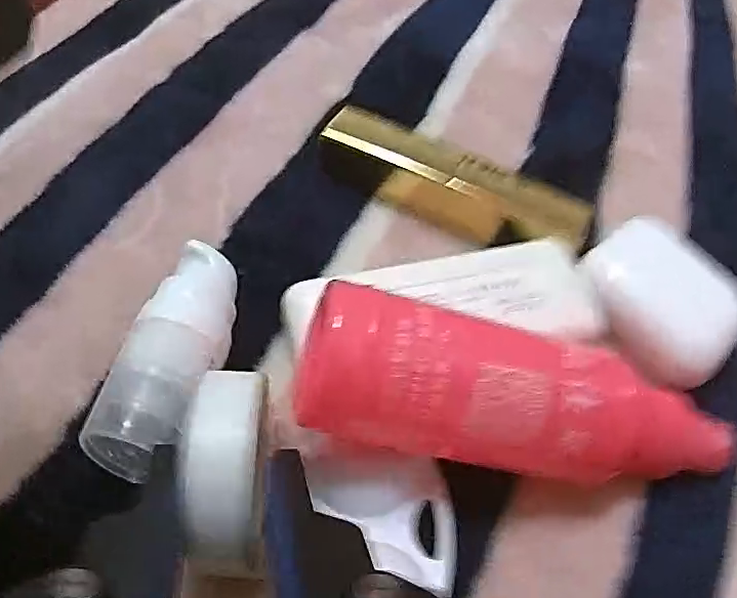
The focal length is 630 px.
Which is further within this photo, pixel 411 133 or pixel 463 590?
pixel 411 133

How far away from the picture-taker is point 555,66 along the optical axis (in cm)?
26.8

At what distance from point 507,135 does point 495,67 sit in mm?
48

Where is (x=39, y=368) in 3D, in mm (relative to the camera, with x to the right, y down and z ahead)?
(-89, 19, 155)

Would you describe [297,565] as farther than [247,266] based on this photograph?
No

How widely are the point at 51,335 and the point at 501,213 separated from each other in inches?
5.42

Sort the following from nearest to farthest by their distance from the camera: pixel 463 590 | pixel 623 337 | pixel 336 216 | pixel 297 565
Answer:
pixel 297 565 → pixel 463 590 → pixel 623 337 → pixel 336 216

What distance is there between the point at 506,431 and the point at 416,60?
7.15 inches

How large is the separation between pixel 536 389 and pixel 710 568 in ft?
0.259

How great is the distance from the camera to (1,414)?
0.477 ft

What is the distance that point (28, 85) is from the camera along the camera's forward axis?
0.759 feet

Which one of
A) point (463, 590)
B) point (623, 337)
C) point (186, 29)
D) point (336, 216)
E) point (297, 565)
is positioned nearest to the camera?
point (297, 565)

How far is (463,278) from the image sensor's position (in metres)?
0.170

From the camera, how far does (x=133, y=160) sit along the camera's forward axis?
0.207 m

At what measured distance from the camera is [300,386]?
0.126m

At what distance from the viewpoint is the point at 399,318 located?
0.128 metres

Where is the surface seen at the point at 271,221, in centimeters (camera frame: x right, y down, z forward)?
(-3.0, -2.4, 19.5)

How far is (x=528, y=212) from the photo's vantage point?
19.0 centimetres

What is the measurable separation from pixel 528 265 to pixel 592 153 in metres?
0.086

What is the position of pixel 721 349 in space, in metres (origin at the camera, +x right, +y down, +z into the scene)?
(0.106, 0.014, 0.166)

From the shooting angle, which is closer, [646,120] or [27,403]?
[27,403]

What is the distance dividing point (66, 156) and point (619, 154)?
0.211 m

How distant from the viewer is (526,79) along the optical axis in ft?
0.844
